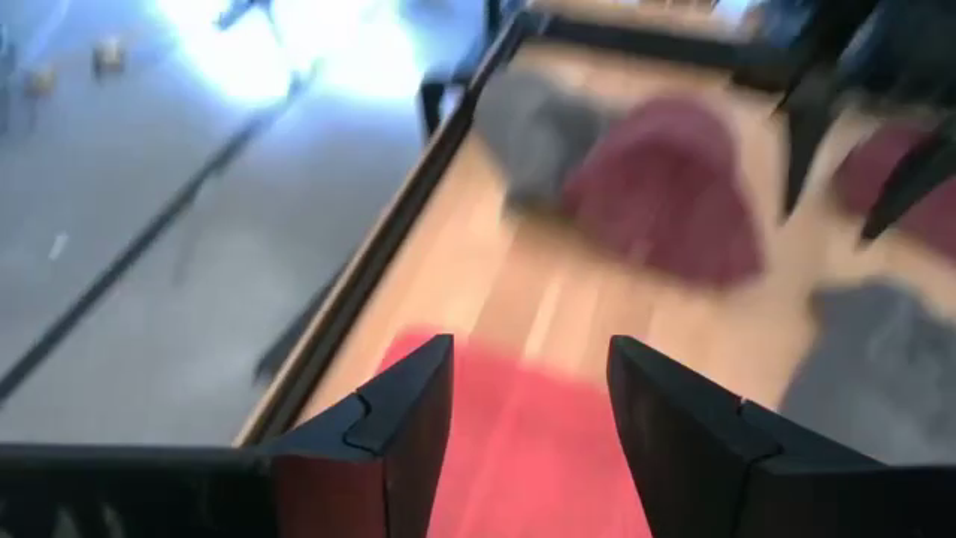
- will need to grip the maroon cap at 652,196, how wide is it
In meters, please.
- around 0.177 meters
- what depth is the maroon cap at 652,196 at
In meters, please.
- around 0.430 meters
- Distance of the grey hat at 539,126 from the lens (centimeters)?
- around 48.6 centimeters
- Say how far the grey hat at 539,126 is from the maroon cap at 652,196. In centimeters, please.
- around 13.5 centimeters
